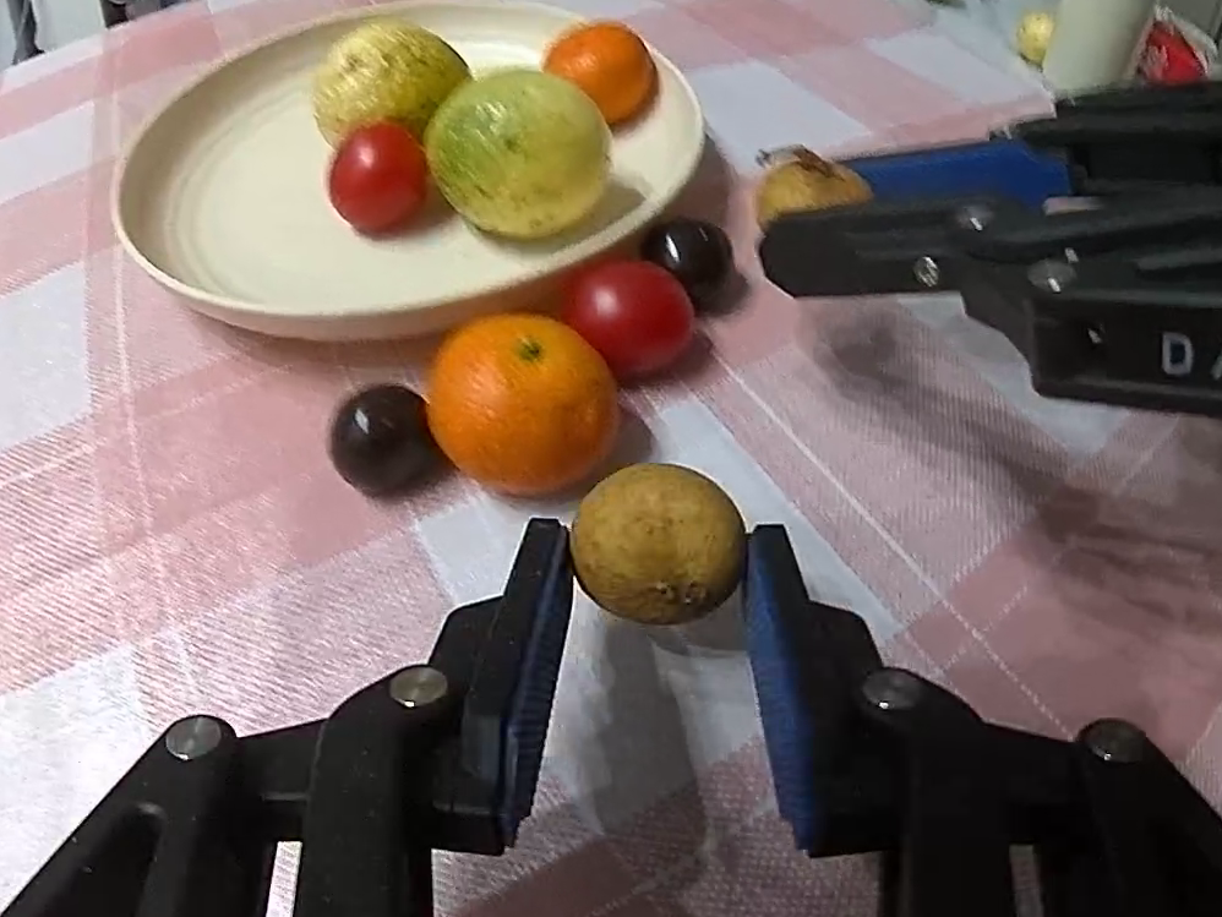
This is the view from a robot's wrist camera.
> If the red tomato seen at (631,307) were nudged slightly rightward in the image, would it get farther sideways from the white cup seen at (1107,9)?
no
> Sweeping the gripper from the image's right edge toward its left edge, which object does it meet first, the white cup seen at (1107,9) or the red tomato seen at (631,307)?
the white cup
> A laser rangefinder at the camera fires one pulse that strikes both the red tomato seen at (631,307) and the brown fruit seen at (659,540). Does the reflection off the red tomato seen at (631,307) come back earlier?
no
> At a constant speed, which of the red tomato seen at (631,307) or the white cup seen at (1107,9) would the camera reach later if heading straight for it?
the white cup
> Reading the picture as a north-up map, is the white cup seen at (1107,9) further south than the brown fruit seen at (659,540)?
no
> Moving straight at a fixed speed, which of the brown fruit seen at (659,540) or the white cup seen at (1107,9) would take the camera fewer seconds to touch?
the brown fruit
